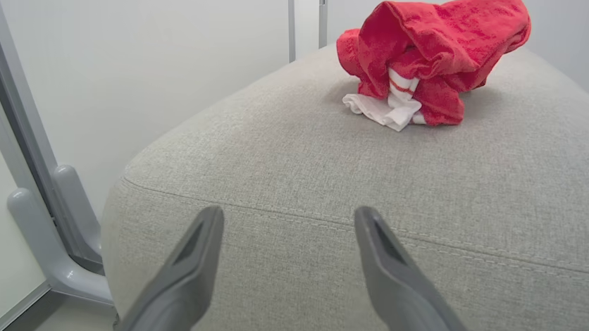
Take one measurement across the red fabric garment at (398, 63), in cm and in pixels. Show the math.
Actual span ≈ 14.3 cm
Edge pixels: (343, 67), (499, 58)
Span in the image = √((499 − 343)² + (67 − 58)²) = 156 px
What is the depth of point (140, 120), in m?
0.697
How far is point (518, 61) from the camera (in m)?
0.535
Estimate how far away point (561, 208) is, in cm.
22.2
